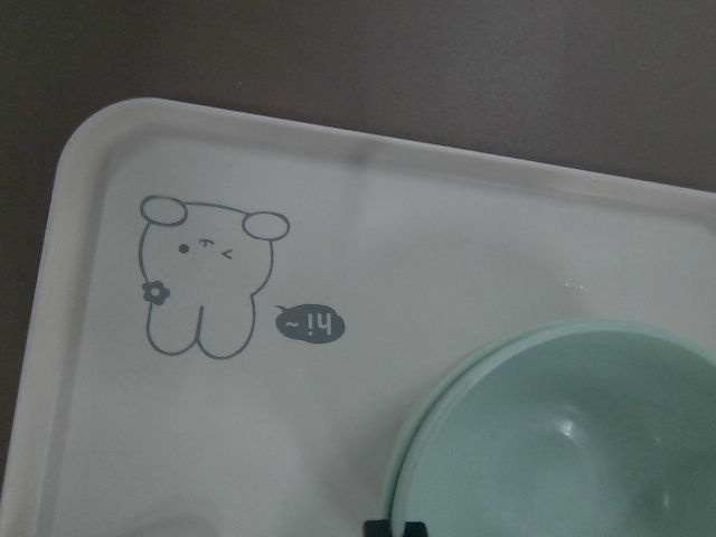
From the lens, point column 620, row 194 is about 0.234m away.
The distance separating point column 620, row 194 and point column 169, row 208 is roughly 0.196m.
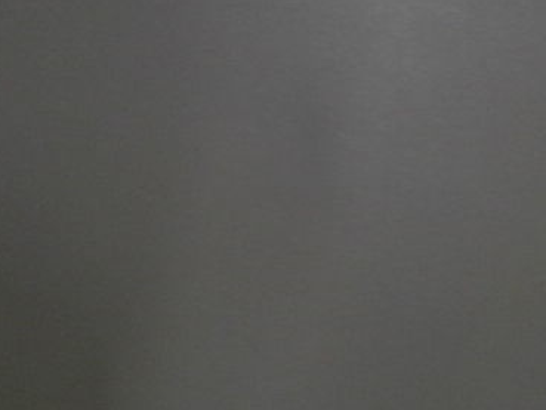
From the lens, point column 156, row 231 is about 0.282m away.
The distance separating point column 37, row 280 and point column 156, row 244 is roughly 0.049m.
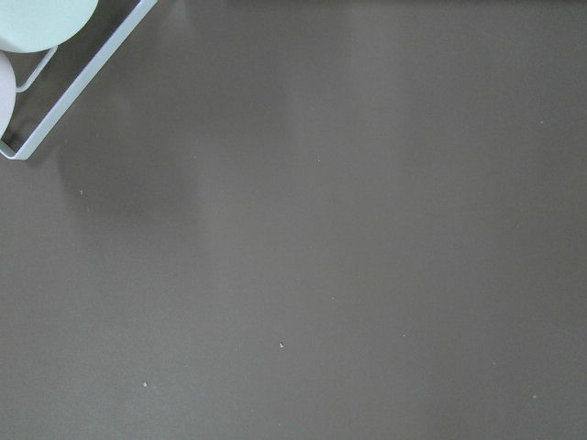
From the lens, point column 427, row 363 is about 0.321m away.
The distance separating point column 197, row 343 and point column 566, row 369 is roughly 0.279m.
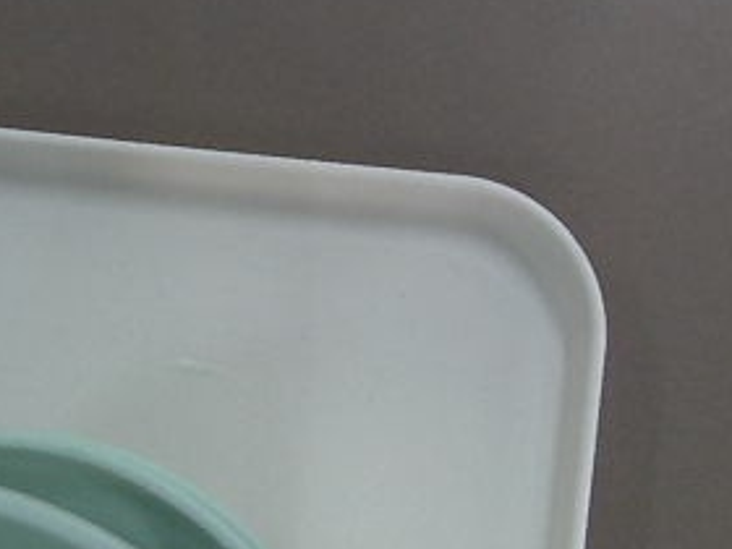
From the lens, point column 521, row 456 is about 0.272m away.
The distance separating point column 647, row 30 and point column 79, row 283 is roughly 0.143m.
